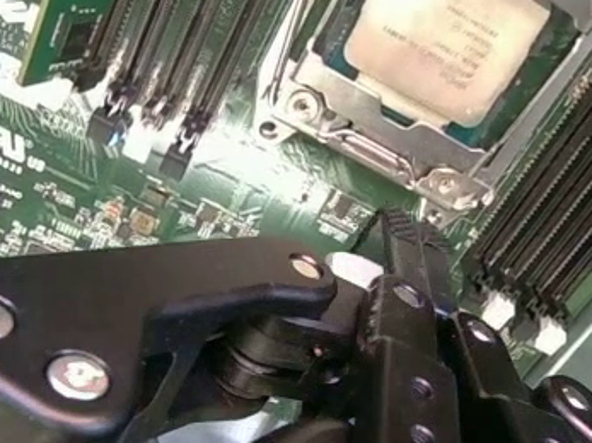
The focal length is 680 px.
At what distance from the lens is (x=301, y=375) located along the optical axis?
11.2 centimetres

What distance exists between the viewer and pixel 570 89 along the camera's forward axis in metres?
0.187

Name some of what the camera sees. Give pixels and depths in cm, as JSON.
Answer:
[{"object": "cover", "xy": [374, 143], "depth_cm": 19.4}, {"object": "cpu", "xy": [444, 19], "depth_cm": 17.4}]

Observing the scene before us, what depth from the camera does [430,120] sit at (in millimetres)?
188

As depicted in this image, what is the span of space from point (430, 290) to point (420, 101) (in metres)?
0.065

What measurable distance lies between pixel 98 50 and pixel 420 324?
0.118 metres

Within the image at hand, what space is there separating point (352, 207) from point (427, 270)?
0.204 ft

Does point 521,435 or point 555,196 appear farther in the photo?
point 555,196

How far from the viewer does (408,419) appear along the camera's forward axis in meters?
0.081

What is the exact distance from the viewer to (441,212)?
206mm

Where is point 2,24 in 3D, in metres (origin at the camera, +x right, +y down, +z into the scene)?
(-0.077, -0.052, 0.191)

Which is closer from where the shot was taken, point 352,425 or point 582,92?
point 352,425

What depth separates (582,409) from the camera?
0.365 feet

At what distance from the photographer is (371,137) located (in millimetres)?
193

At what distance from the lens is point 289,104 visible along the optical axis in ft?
0.616

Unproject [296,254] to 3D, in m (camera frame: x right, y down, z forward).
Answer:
(0.000, 0.006, 0.119)

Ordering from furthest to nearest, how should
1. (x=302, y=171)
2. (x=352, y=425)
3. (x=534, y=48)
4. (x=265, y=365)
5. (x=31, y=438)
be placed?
1. (x=302, y=171)
2. (x=534, y=48)
3. (x=265, y=365)
4. (x=352, y=425)
5. (x=31, y=438)

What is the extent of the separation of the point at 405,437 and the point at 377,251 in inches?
3.14
